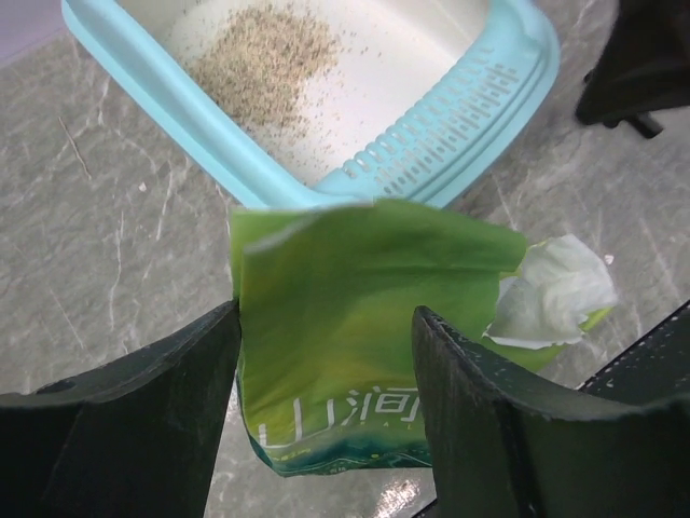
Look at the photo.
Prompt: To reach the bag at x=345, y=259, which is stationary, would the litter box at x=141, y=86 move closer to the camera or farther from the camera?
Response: closer

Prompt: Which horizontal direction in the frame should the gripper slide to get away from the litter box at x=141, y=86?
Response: right

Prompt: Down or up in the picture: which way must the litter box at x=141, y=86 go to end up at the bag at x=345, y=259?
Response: down

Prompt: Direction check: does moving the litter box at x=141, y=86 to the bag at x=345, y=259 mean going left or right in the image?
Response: right

